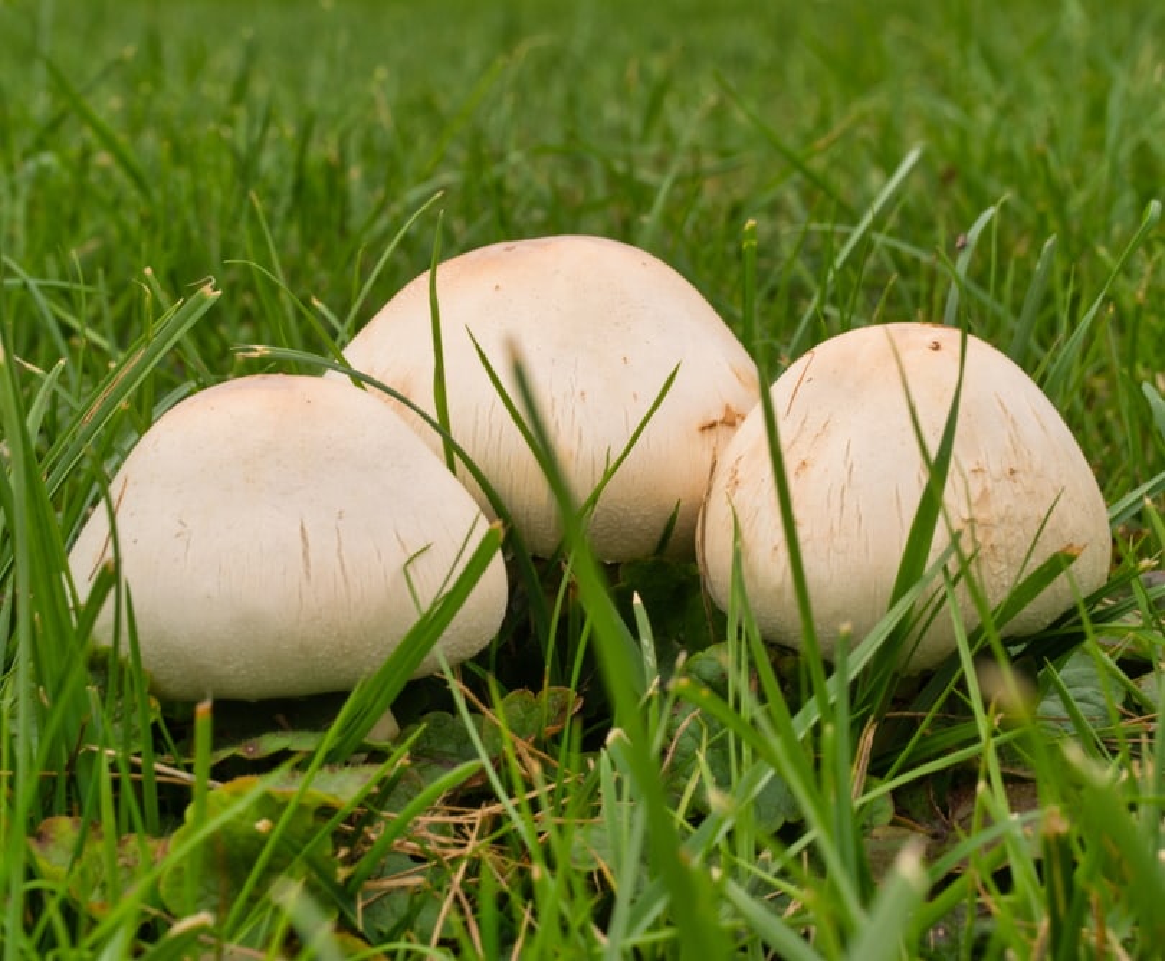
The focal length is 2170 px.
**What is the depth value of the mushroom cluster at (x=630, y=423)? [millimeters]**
About 428mm

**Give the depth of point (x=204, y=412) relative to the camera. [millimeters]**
About 401mm

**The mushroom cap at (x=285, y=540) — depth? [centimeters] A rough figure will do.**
About 38cm

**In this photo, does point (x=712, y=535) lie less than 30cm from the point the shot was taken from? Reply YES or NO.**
NO

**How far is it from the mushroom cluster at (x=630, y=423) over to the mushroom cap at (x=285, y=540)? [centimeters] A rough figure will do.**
About 8cm

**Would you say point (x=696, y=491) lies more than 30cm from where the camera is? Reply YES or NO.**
YES

